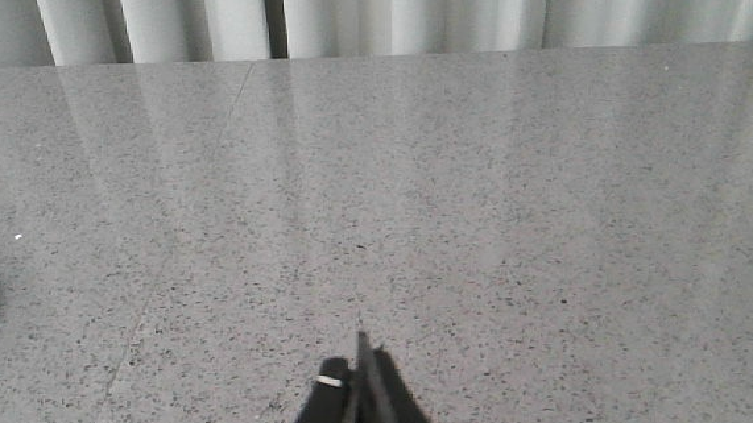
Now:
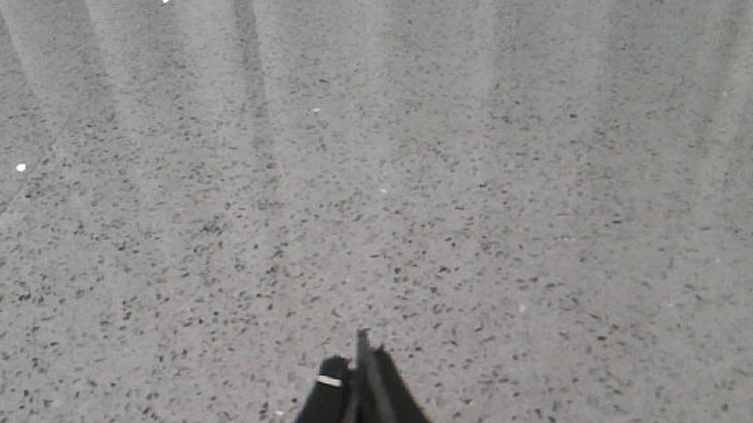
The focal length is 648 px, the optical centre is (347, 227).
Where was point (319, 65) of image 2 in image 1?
[357, 225]
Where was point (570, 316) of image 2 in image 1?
out of view
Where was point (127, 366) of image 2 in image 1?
out of view
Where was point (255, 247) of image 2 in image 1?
out of view
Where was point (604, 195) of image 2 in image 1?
[582, 387]
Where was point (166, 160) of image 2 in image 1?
[236, 329]
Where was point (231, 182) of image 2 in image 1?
[288, 356]
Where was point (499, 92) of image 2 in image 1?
[504, 266]
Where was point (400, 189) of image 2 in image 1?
[421, 370]
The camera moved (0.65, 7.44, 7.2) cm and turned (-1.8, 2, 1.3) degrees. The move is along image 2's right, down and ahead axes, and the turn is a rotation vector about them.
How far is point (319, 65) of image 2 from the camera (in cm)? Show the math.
Match in image 1: (357, 225)
Lens distortion: small
Corrected for the turn = (357, 225) rotated by (1.8, -2, -1.3) degrees = (334, 205)
Disparity in y = 205 - 65 = 140 px
Pixels from centre = 205 - 227 = -22 px
Depth = (focal length * move down - pixels from centre * move ahead) / disparity = (648 * 7.44 - (-22) * 7.2) / 140 = (4821.12 - (-158.4)) / 140 = 4979.52 / 140 = 35.6 cm
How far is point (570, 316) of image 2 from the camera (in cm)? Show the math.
Match in image 1: out of view, so can't triangulate
Depth by eye: about 19.0 cm
